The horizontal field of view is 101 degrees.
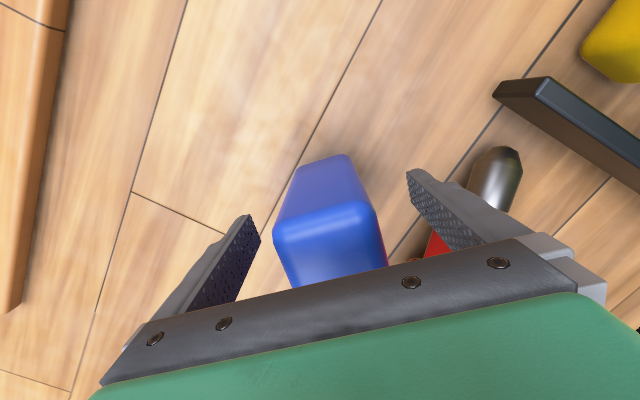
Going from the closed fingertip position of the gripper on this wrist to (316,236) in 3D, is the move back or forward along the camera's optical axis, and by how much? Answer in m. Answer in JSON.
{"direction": "back", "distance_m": 0.063}

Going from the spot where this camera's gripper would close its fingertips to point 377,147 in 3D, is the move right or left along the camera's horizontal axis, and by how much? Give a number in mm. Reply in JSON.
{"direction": "right", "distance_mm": 45}

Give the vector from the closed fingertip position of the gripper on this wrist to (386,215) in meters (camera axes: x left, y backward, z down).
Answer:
(-0.059, -0.075, 0.009)

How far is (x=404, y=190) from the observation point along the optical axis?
0.822 ft

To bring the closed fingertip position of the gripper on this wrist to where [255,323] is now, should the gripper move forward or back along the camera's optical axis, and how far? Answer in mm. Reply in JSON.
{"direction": "back", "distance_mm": 118}

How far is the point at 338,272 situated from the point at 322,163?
0.108 meters

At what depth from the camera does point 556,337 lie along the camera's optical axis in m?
0.043

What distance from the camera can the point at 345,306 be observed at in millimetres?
64

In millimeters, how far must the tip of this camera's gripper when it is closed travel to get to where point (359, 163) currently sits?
75

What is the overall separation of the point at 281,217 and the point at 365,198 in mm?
43

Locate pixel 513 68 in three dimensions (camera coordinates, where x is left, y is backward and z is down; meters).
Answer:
(-0.156, -0.213, -0.106)

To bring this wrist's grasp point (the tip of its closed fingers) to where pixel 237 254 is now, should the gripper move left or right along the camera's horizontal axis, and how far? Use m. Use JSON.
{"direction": "left", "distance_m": 0.055}

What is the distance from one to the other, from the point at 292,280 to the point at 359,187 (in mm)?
61

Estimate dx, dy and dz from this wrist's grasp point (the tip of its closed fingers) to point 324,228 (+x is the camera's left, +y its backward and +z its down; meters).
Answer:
(0.005, 0.064, 0.007)

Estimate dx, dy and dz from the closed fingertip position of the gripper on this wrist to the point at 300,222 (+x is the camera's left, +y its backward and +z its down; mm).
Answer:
(16, 61, 5)

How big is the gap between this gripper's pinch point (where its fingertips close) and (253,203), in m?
0.102

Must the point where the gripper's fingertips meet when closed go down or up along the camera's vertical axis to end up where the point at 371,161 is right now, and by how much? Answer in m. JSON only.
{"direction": "up", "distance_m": 0.041}

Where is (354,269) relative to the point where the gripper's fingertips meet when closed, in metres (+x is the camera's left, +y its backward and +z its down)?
(-0.010, 0.057, 0.028)

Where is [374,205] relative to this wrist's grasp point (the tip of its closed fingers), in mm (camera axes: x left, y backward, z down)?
(-46, -71, -1)

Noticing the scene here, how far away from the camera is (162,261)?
11.14 inches
